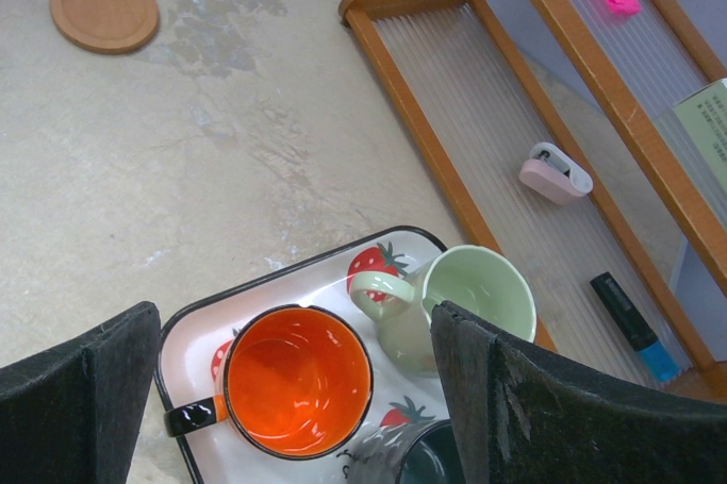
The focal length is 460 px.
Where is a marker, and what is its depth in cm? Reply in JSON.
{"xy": [625, 314], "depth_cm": 41.7}
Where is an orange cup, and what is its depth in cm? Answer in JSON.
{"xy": [293, 396], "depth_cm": 33.6}
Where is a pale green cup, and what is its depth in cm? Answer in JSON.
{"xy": [472, 277], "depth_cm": 33.9}
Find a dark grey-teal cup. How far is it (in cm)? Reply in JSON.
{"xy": [412, 446], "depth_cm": 27.4}
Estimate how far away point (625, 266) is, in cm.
46.4
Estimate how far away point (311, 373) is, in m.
0.332
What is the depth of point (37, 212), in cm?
34.0
